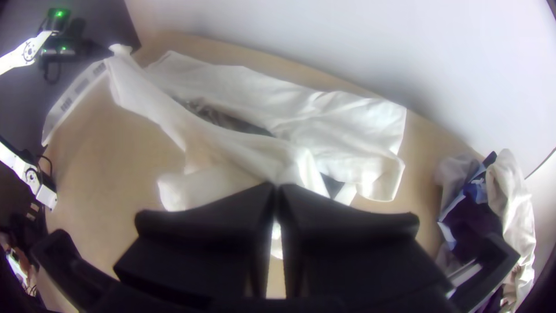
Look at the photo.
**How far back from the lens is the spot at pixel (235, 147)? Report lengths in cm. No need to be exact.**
Estimated at 16 cm.

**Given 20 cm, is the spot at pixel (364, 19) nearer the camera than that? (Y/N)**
N

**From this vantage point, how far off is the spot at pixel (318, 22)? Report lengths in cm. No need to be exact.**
Its depth is about 45 cm.

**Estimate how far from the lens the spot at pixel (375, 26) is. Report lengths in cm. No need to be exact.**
I'd say 37 cm.

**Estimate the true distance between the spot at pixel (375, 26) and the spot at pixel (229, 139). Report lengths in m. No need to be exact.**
0.42 m

